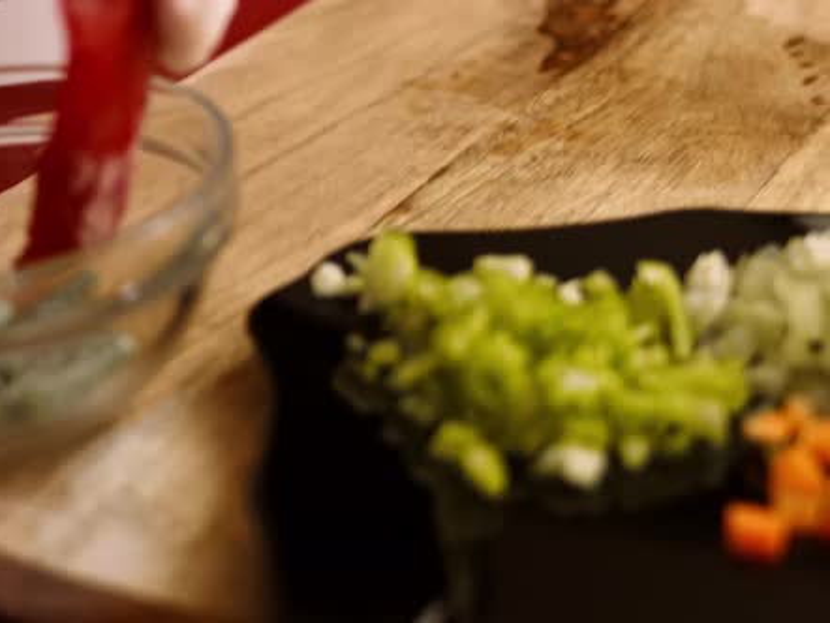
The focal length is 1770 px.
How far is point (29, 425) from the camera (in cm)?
47.2
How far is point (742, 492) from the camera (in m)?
0.466
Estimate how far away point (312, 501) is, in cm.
45.4
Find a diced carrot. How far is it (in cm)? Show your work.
Pixel: (755, 533)
Edge pixels: (723, 515), (785, 550)
Size in the image = √((785 − 723)² + (550 − 515)²) = 71 px
Physical size ≈ 1.8 cm
Distance = focal length × physical size ÷ size in the image = 1770 × 1.8 ÷ 71 = 44.9 cm
